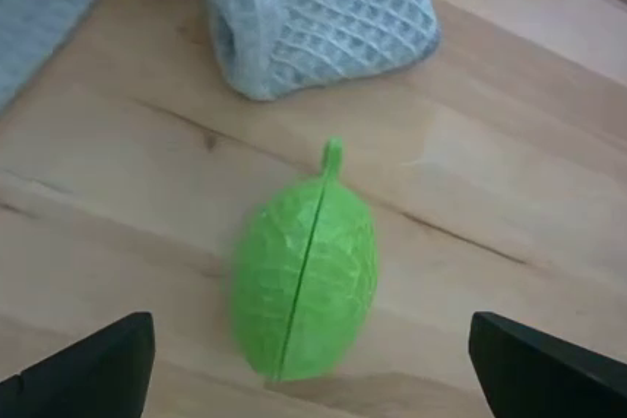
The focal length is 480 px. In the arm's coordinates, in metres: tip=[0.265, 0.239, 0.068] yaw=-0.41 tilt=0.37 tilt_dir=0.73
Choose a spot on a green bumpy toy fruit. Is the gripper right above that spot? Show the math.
Green bumpy toy fruit: pixel (304, 282)
Going straight down, the gripper lands at: (298, 310)
Gap right in the picture ≈ 0.002 m
Gap up in the picture ≈ 0.008 m
Picture right, in the arm's axes = (cos(yaw), sin(yaw)) = (cos(-0.41), sin(-0.41)) = (0.917, -0.399)
Picture up, in the arm's axes = (-sin(yaw), cos(yaw)) = (0.399, 0.917)
Move = gap right · picture right + gap up · picture up = 0.002 · (0.917, -0.399) + 0.008 · (0.399, 0.917) = (0.005, 0.007) m
Target = tip + move = (0.265, 0.239) + (0.005, 0.007) = (0.270, 0.246) m
Distance to move = √(0.005² + 0.007²) = 0.009 m
Lined up (within 0.02 m)? 0.009 < 0.02, so yes
